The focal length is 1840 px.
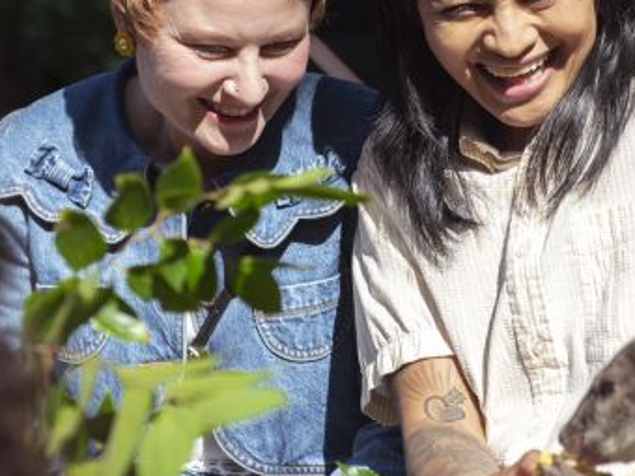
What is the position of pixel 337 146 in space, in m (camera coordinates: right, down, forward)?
(0.03, -0.16, 3.18)

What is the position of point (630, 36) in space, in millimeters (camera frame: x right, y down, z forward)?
(481, -310, 2799)

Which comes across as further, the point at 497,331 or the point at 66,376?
the point at 497,331

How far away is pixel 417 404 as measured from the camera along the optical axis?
9.23ft

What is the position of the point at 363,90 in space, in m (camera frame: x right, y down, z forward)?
(0.08, -0.27, 3.31)

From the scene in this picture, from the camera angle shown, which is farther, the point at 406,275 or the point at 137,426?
the point at 406,275

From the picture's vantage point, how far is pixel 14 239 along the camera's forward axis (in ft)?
9.47

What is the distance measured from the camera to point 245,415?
175cm

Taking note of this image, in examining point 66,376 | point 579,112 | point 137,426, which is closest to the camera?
point 137,426

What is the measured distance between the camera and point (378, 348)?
2.90m

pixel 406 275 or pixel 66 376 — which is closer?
pixel 66 376

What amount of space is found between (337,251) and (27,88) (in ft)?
10.2

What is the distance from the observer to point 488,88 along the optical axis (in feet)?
9.16

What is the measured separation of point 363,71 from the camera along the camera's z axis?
6805mm

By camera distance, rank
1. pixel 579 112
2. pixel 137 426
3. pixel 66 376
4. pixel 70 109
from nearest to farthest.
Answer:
pixel 137 426 < pixel 66 376 < pixel 579 112 < pixel 70 109

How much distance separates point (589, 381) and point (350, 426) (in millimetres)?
592

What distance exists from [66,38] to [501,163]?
3.37 m

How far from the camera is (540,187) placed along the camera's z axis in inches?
110

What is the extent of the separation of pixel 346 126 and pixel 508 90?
50 centimetres

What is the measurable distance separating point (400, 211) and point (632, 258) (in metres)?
0.39

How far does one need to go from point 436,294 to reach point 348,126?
48 cm

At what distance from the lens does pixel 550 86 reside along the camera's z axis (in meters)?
2.79

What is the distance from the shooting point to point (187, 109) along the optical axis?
3.02 metres
